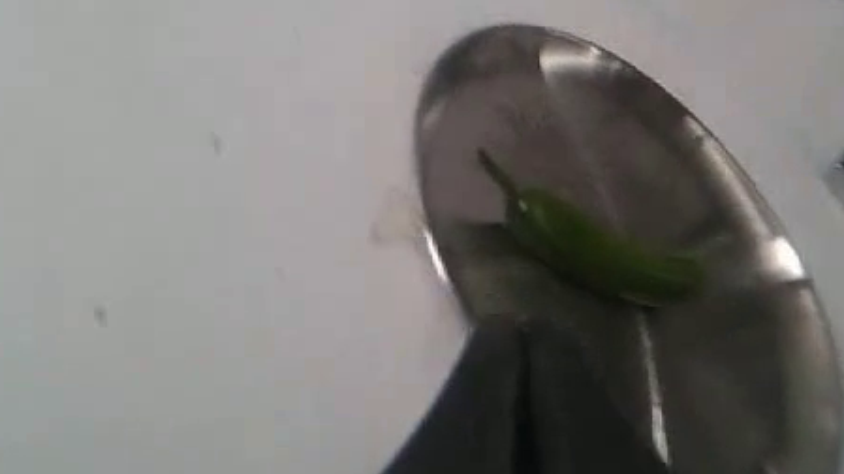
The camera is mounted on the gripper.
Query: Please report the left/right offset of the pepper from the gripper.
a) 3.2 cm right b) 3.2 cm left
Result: a
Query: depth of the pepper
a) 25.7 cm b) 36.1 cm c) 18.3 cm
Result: b
